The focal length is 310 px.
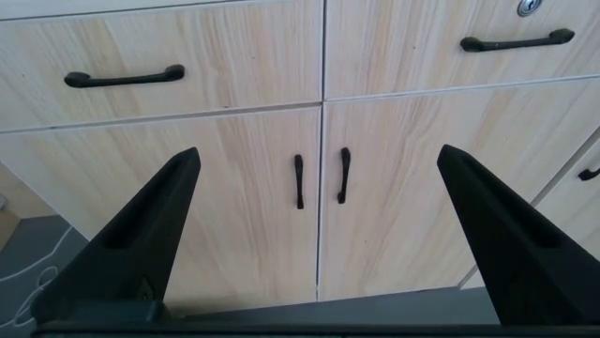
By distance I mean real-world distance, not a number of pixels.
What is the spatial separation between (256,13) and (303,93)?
4.95 inches

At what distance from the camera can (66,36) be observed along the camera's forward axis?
322mm

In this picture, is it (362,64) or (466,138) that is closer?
(362,64)

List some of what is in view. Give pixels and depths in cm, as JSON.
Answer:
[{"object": "cabinet doors", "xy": [319, 188], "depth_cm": 54.5}]

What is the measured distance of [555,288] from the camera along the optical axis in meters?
0.065

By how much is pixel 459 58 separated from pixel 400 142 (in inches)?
5.59

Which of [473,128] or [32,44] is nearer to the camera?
[32,44]

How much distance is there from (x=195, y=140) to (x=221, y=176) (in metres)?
0.077

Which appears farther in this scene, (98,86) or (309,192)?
(309,192)

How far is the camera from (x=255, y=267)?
0.741 meters

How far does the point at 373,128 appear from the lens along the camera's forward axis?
0.451m

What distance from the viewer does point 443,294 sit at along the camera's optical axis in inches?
36.29

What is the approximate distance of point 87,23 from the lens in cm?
31.5

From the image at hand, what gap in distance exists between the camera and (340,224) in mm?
643

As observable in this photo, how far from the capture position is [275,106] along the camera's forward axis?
1.430ft

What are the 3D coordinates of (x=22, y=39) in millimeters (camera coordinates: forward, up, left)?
(319, 138, 288)

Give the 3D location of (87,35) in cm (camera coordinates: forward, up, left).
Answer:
(32.4, 14.5, 22.4)

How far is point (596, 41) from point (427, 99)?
21.4cm
